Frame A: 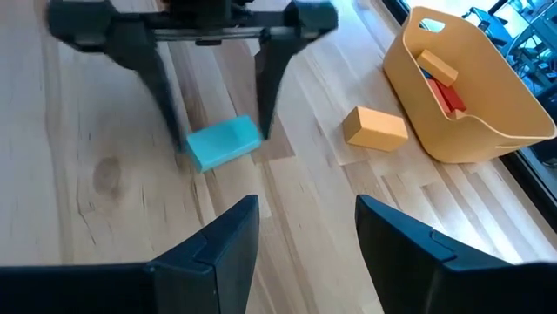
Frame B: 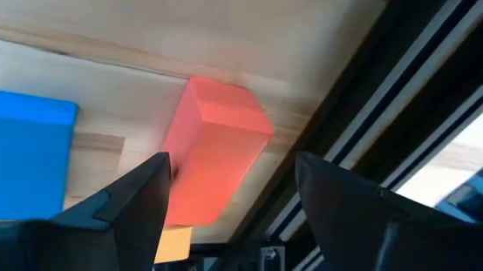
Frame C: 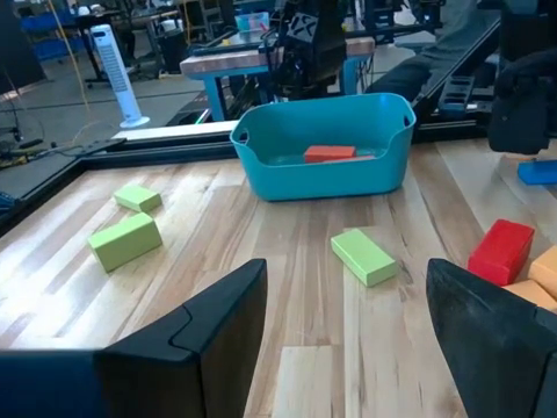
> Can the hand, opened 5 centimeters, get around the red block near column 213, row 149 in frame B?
yes
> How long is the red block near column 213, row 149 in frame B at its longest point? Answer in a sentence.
The real-world length of the red block near column 213, row 149 in frame B comes to approximately 6.7 centimeters.
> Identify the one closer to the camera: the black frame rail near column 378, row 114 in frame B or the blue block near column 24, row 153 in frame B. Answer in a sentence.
Comparing the black frame rail near column 378, row 114 in frame B and the blue block near column 24, row 153 in frame B, the smaller distance from the camera belongs to the blue block.
